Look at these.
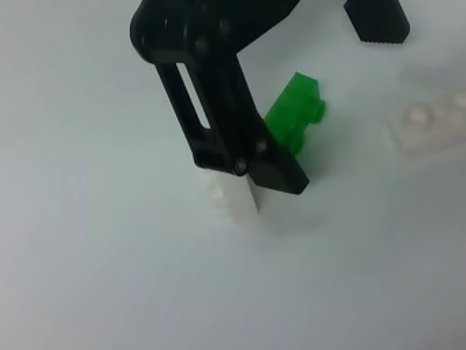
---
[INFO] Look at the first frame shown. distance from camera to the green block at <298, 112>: 293 mm
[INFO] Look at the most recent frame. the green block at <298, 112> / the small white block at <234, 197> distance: 38 mm
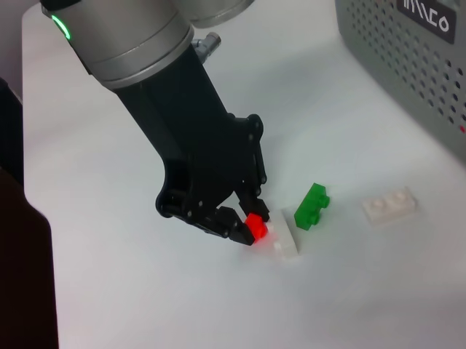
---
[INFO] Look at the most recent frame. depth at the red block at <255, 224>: 315 mm
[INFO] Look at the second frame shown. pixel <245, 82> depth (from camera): 435 mm
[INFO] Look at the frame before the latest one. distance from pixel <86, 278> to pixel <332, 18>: 140 mm
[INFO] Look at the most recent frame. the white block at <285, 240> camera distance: 309 mm
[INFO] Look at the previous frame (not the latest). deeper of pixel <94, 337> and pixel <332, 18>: pixel <332, 18>
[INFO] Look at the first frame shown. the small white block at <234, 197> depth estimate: 296 mm
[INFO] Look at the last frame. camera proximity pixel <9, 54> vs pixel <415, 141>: pixel <415, 141>
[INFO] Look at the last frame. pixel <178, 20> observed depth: 200 mm
